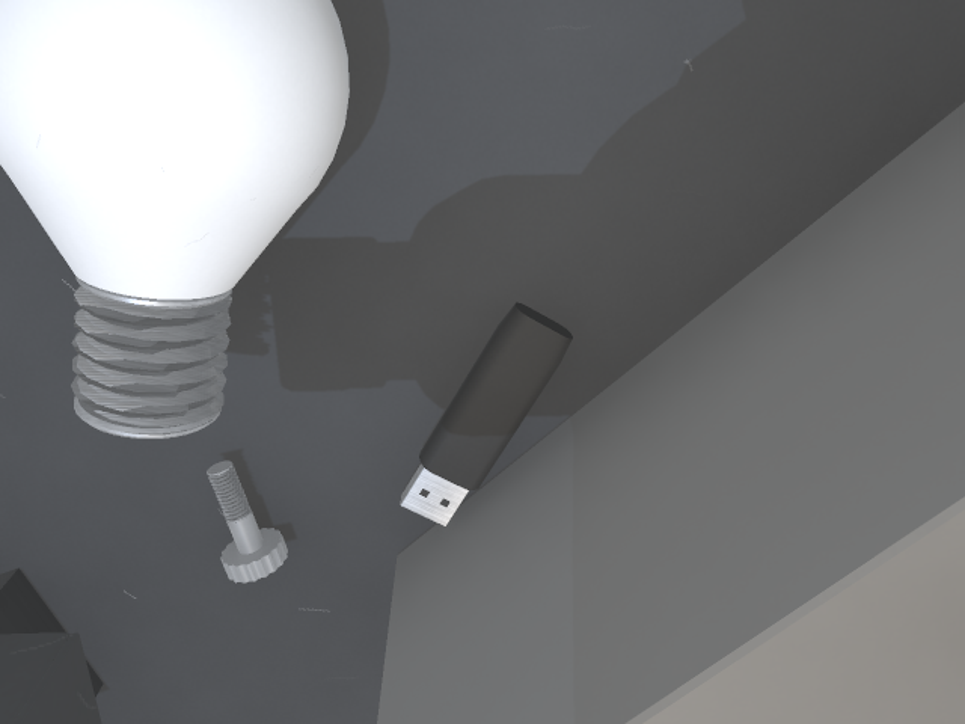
<question>Can you confirm the jaws are lined up with the plug near (486,412) to within 2 centimetres?
1) Yes
2) No</question>
<answer>1) Yes</answer>
<question>Relative to the hand, does the box near (733,506) fall on the left or right?
1) left
2) right</question>
<answer>2) right</answer>
<question>In the gripper's camera frame: up or down to point at the bulb near (165,175)?
1) up
2) down</question>
<answer>1) up</answer>
<question>How far are the pincers' tips from the bolt near (251,540)?
1) 11.1 centimetres
2) 23.2 centimetres</question>
<answer>1) 11.1 centimetres</answer>
<question>For alignment with the bulb near (165,175), would you move the gripper left or right?
1) right
2) left</question>
<answer>2) left</answer>
<question>I need the distance from the fingertips to the point at (893,328).
1) 3.5 centimetres
2) 36.6 centimetres
3) 7.7 centimetres
4) 16.8 centimetres</question>
<answer>3) 7.7 centimetres</answer>
